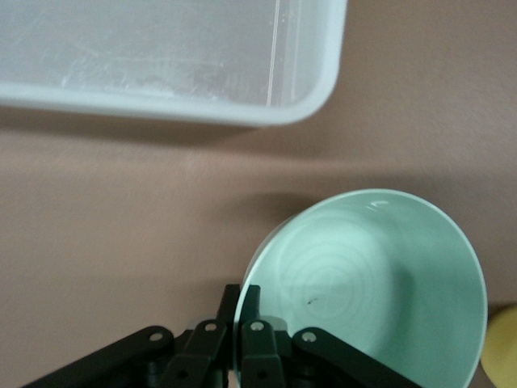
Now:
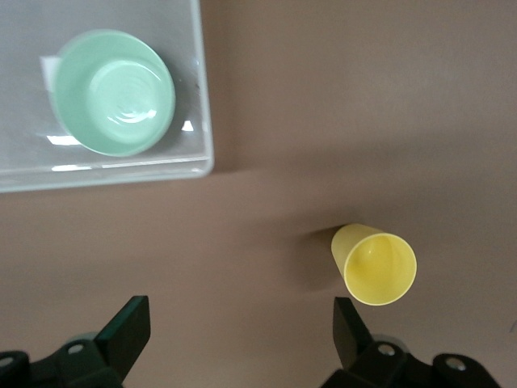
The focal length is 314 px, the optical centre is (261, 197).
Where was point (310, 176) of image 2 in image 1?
[467, 191]
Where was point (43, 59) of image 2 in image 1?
out of view
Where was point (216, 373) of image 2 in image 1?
out of view
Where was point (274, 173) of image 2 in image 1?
[397, 172]
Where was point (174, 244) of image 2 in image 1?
[173, 279]
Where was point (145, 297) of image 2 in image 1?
on the gripper
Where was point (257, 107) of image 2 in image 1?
[391, 31]
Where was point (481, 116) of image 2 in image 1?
out of view
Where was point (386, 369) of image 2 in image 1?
on the gripper
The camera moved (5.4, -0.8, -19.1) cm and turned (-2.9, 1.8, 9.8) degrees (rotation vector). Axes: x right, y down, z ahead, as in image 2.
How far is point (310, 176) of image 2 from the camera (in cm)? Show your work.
In image 1: (467, 191)
Lens distortion: small
With the camera's turn undone = (467, 191) rotated by (2.9, -1.8, -9.8) degrees = (449, 142)
Shift in x = 449 − 310 = 139 px
Pixels from centre = 449 − 261 = 188 px
Depth = (focal length × move right − pixels from centre × move ahead) / shift = (314 × 5.4 − 188 × (-19.1)) / 139 = (1695.6 − (-3590.8)) / 139 = 5286.4 / 139 = 38.0 cm
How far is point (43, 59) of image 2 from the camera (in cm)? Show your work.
In image 1: out of view, so can't triangulate
Depth by eye ≈ 34.1 cm
